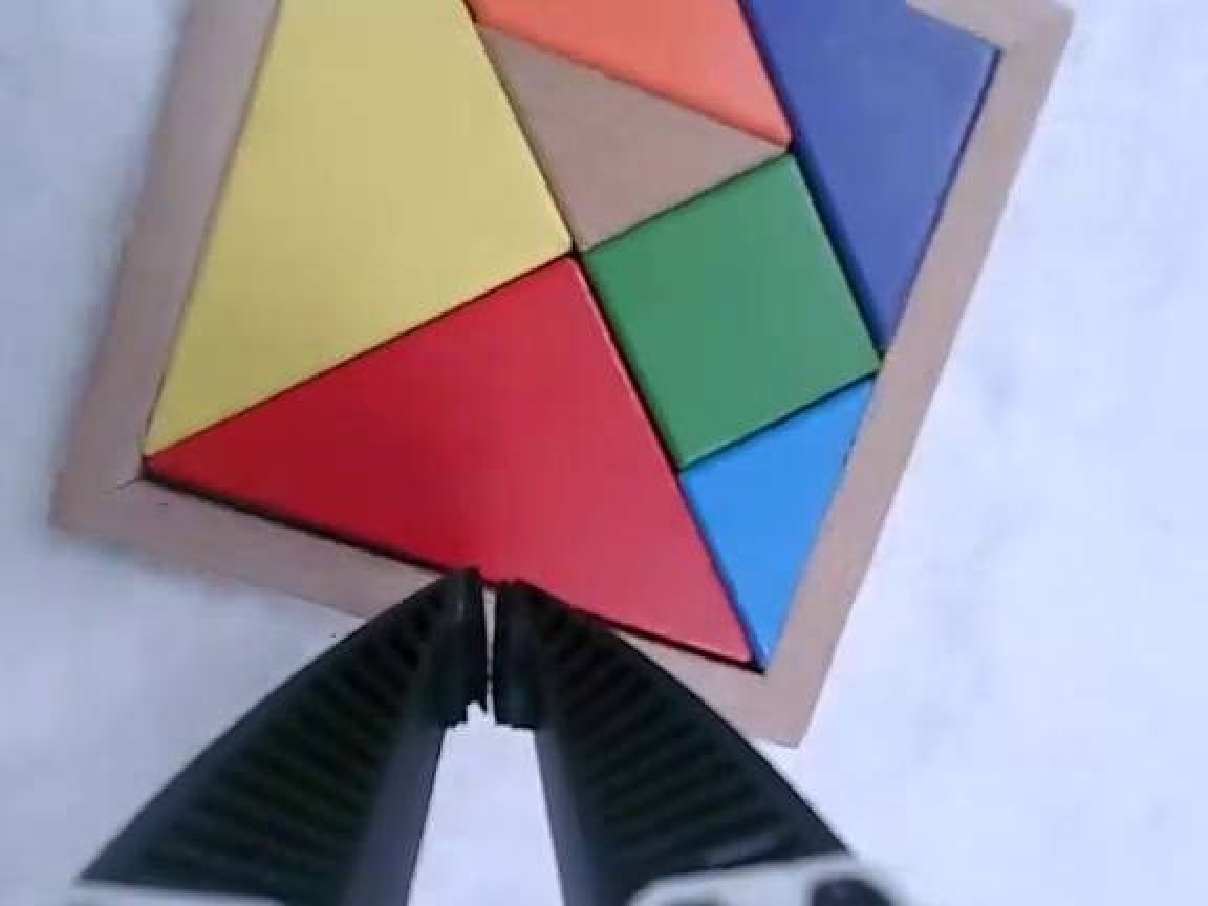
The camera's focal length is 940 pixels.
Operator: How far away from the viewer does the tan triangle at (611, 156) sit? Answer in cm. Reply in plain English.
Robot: The range from the camera to the tan triangle at (611, 156) is 15 cm.
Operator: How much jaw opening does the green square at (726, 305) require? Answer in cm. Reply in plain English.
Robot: The estimated width of the green square at (726, 305) is 4 cm.
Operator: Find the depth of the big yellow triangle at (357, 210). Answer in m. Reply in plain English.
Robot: The z-distance from the camera to the big yellow triangle at (357, 210) is 0.15 m.
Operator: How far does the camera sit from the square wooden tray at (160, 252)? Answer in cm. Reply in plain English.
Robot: The square wooden tray at (160, 252) has a depth from the camera of 14 cm.
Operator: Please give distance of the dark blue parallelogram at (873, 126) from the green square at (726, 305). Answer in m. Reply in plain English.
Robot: Measured point to point, the dark blue parallelogram at (873, 126) and the green square at (726, 305) are 0.04 m apart.
